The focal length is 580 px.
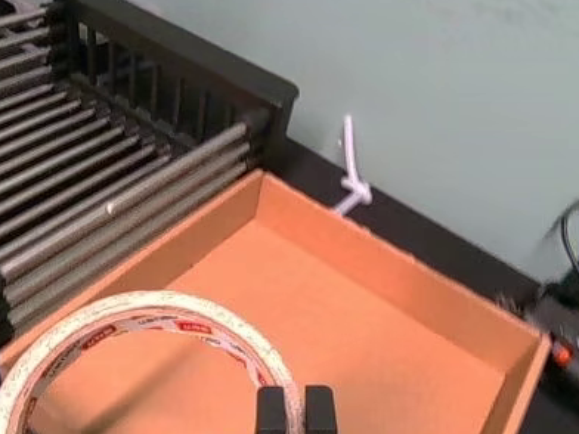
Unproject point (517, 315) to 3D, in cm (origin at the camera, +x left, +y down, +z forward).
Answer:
(-13.3, 5.7, 34.0)

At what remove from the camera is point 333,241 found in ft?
1.215

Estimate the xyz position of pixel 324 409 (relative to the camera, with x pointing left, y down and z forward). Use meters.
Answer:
(-0.010, 0.057, 0.170)

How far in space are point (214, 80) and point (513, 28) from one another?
18.7cm

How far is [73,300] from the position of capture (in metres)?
0.276

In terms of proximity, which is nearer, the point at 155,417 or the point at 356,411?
the point at 155,417

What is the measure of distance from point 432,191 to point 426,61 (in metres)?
0.097

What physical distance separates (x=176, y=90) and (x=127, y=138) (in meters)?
0.059

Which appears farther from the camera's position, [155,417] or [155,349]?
[155,349]

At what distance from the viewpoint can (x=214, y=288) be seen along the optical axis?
34.9 centimetres

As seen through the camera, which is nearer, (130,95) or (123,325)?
(123,325)

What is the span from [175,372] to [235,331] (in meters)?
0.126

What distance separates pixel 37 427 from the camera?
0.846 feet

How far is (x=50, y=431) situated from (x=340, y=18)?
1.079 ft

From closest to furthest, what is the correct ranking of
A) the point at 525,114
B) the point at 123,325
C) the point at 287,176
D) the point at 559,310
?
the point at 123,325, the point at 559,310, the point at 525,114, the point at 287,176

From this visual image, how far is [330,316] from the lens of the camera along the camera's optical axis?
1.146 ft

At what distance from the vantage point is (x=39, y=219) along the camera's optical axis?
35.8cm

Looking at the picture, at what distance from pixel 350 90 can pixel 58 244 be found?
0.874 ft

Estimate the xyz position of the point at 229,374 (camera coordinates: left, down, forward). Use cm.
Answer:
(3.2, 8.3, 30.6)

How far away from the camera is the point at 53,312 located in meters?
0.269

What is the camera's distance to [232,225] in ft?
1.244

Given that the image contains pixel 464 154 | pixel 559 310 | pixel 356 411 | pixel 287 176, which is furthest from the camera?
pixel 287 176

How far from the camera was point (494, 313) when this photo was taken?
326 mm
